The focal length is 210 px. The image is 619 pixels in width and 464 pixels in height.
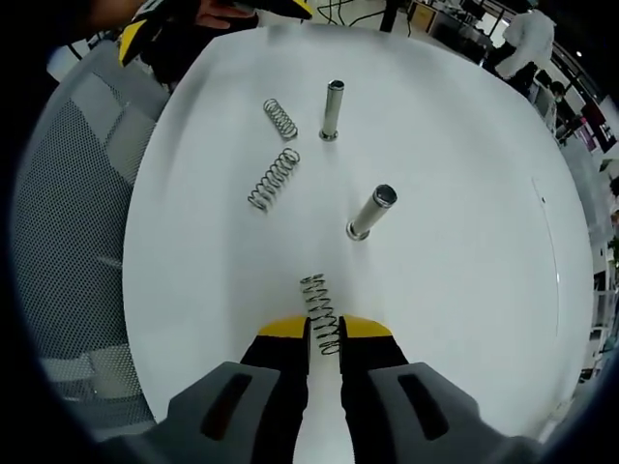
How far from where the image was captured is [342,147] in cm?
17.1

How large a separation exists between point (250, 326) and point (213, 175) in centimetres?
12.4

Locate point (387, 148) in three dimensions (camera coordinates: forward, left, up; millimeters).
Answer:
(175, -65, 74)

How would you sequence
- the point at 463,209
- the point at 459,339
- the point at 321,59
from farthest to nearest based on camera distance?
the point at 321,59 > the point at 463,209 > the point at 459,339

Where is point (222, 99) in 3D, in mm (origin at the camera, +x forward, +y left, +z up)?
(188, 112, 152)

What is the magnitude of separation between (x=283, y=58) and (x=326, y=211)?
0.256m

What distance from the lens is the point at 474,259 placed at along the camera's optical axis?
0.478ft

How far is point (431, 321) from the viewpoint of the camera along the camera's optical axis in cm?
12.8

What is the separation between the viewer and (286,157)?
0.522 ft

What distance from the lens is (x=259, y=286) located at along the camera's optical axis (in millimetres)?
131

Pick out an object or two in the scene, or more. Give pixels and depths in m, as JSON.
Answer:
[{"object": "spring", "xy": [318, 303], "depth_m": 0.130}]

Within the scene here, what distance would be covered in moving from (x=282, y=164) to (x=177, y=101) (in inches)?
8.16

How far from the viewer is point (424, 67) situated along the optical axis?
257 mm

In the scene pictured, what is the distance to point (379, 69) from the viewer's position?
0.753ft

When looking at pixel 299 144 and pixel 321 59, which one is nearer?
pixel 299 144

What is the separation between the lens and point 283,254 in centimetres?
13.9

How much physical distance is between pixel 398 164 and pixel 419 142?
0.153ft
